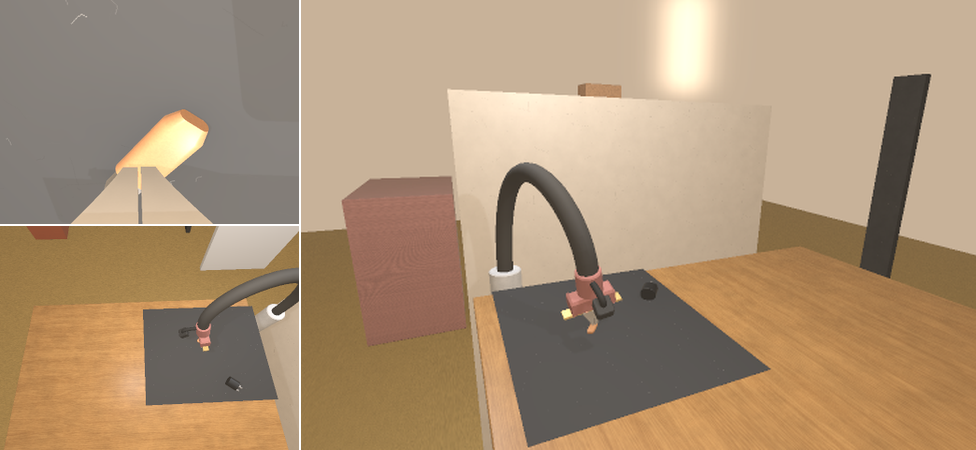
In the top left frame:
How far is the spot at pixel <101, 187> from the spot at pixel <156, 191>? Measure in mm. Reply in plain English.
About 50 mm, straight-line.
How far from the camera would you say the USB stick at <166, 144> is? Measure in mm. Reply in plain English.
About 120 mm from the camera.
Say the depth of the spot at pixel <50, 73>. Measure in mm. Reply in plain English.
Its depth is about 117 mm.
